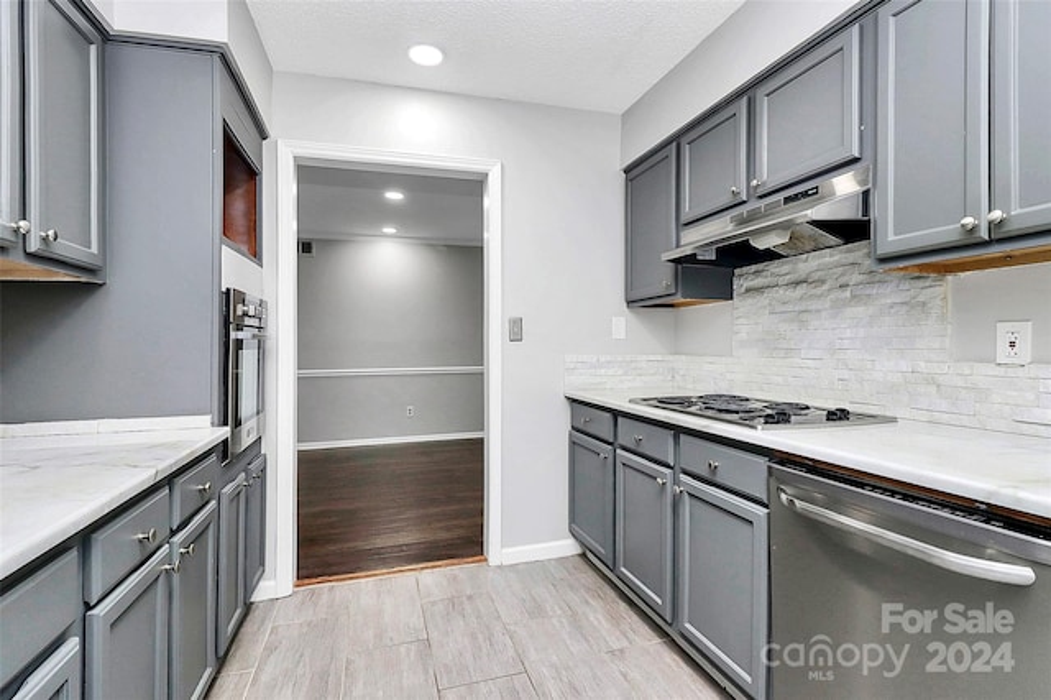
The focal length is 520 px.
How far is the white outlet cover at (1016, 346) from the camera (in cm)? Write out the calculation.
Opposite edges: (1013, 321), (1013, 365)
Actual span ≈ 12.4 cm
Span in the image = 365 − 321 = 44 px
Distance = focal length × actual span / span in the image = 520 × 12.4 / 44 = 146.5 cm
